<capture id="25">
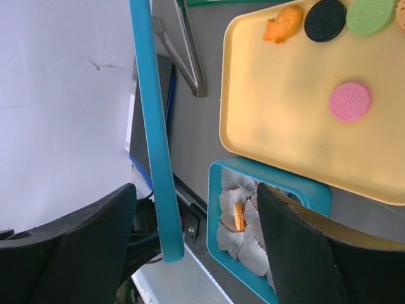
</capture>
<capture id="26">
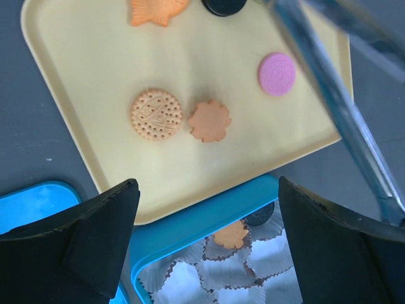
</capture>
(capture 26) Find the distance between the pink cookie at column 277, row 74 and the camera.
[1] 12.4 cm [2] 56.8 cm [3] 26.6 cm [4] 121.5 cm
3
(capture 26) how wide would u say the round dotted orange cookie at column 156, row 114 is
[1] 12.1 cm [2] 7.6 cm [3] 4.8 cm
3
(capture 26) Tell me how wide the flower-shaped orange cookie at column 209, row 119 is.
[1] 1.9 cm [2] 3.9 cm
2
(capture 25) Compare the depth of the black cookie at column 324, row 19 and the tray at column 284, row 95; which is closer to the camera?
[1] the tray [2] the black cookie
2
